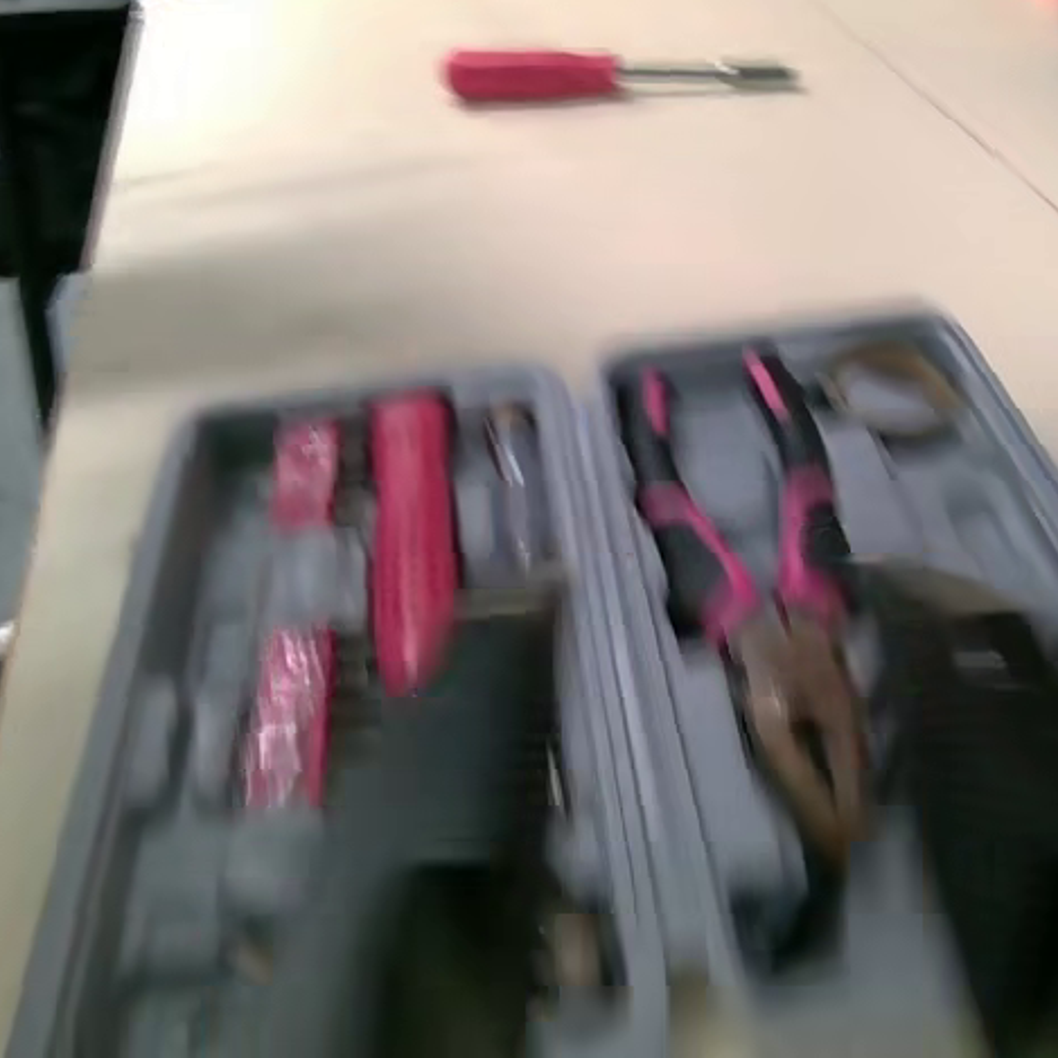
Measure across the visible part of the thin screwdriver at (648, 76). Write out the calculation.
Real size ≈ 17.5 cm
Opposite edges: (445, 76), (795, 76)
Size in the image = 795 − 445 = 350 px
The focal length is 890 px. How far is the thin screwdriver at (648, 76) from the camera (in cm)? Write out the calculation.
Depth = focal length × real size ÷ size in the image = 890 × 17.5 ÷ 350 = 44.5 cm
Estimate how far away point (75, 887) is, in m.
0.18
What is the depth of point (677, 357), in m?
0.28
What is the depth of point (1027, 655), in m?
0.08
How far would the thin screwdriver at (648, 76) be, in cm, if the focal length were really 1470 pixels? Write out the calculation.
Depth = focal length × real size ÷ size in the image = 1470 × 17.5 ÷ 350 = 73.5 cm
